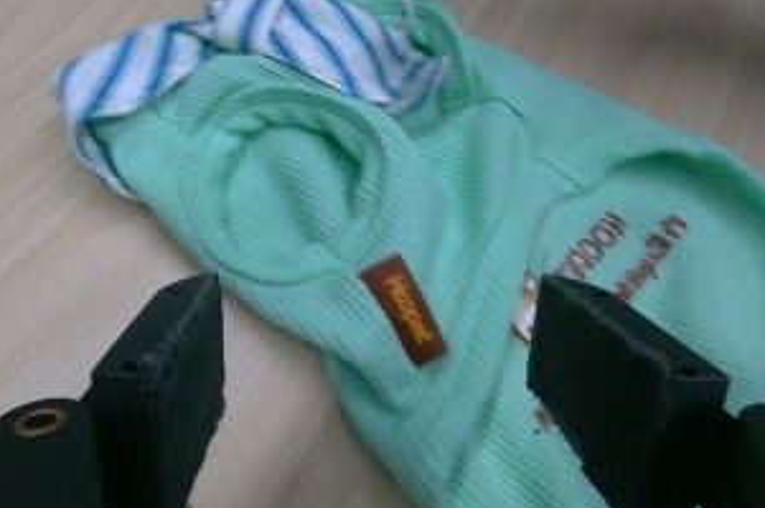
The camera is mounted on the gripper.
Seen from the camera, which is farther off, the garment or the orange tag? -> That would be the garment.
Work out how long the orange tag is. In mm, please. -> around 30 millimeters
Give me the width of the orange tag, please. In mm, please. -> It measures about 11 millimeters.
